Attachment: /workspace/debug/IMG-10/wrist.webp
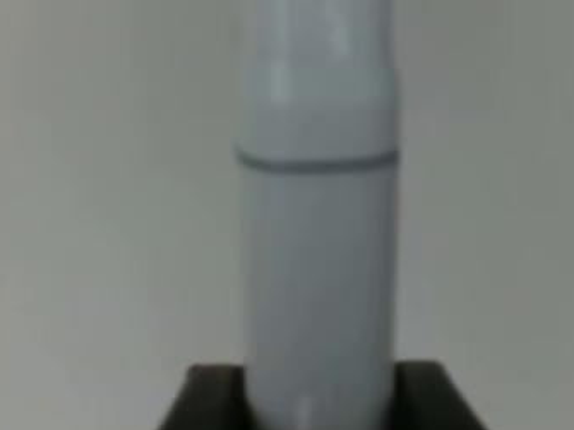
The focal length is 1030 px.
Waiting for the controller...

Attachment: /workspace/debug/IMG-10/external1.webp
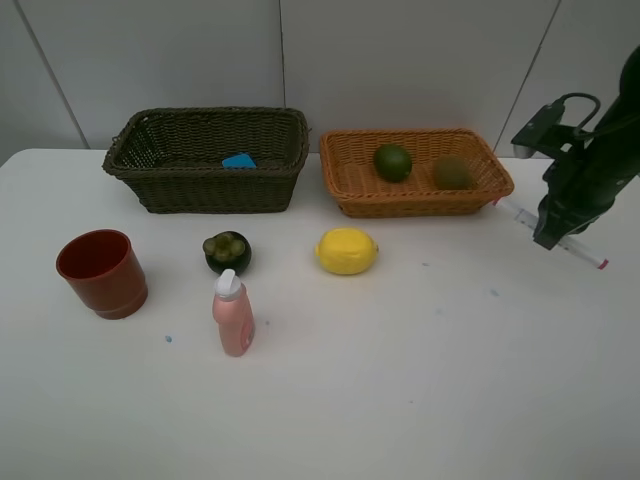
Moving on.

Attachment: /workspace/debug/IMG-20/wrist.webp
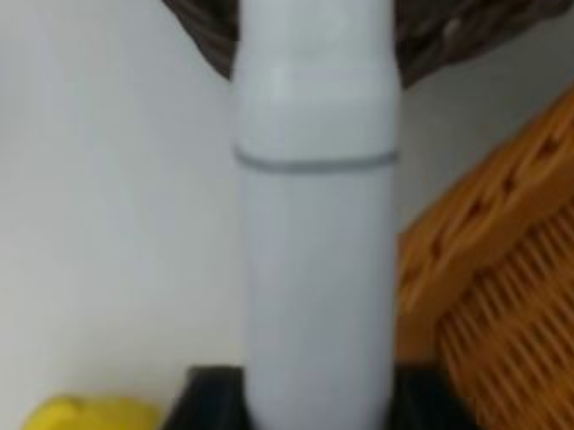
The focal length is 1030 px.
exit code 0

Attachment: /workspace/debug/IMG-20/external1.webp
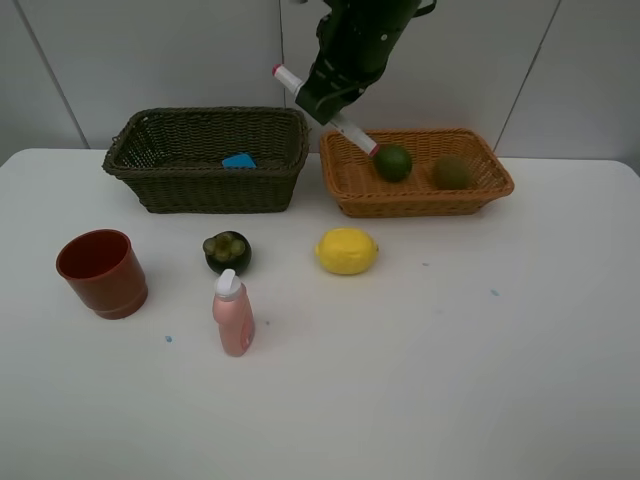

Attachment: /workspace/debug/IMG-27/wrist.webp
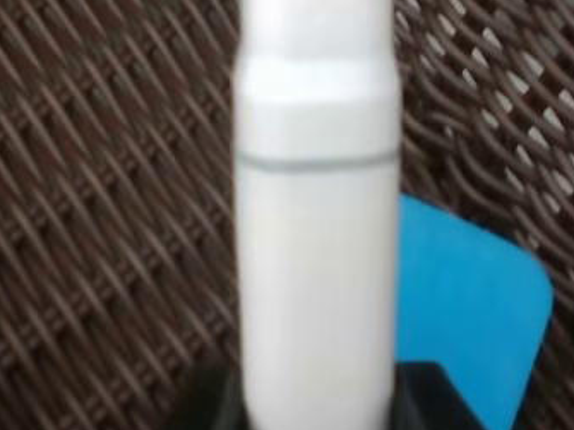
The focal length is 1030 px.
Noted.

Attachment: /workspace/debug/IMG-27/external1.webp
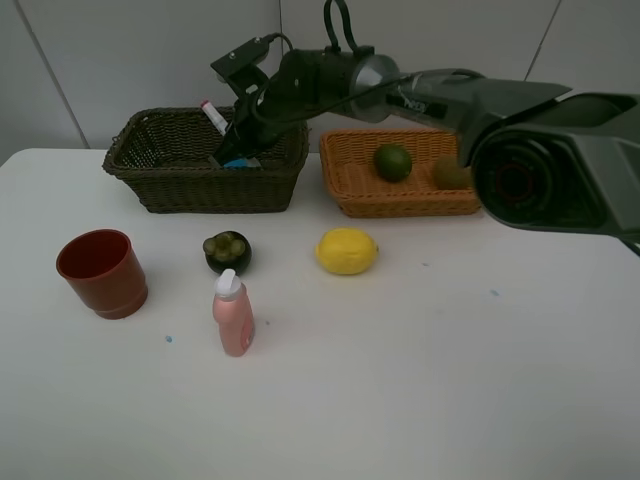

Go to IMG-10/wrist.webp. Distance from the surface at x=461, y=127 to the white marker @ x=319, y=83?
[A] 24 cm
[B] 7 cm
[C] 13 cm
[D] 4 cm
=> [C]
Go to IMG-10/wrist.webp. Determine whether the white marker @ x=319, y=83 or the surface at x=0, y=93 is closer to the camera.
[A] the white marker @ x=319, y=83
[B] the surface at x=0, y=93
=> [A]
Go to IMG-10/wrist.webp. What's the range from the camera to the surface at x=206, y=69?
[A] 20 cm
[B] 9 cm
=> [A]
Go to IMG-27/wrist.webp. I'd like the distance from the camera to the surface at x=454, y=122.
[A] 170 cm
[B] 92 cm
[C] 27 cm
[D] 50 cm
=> [C]
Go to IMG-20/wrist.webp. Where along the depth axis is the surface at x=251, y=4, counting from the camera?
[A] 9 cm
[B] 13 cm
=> [A]
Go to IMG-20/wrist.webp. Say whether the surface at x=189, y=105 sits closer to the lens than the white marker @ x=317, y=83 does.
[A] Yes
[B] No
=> [B]
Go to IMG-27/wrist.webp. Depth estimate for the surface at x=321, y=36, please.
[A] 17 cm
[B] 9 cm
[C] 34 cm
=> [B]
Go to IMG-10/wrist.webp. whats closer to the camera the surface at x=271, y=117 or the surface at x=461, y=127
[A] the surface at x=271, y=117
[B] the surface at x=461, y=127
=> [A]
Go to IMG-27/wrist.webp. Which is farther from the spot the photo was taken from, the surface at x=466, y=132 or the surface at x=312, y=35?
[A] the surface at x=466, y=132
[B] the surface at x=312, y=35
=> [A]
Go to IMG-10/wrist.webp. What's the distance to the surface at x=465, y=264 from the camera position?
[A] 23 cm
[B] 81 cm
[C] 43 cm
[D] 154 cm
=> [A]
